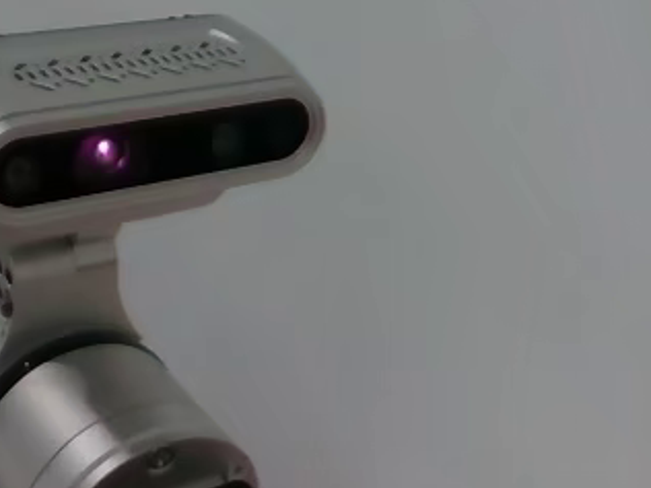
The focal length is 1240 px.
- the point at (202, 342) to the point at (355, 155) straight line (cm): 24.0
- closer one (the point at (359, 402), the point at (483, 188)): point at (483, 188)
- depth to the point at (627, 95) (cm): 48.2
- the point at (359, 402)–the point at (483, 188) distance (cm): 17.6
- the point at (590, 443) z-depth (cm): 54.9
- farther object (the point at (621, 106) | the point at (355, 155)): point at (355, 155)
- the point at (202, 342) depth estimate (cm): 81.8
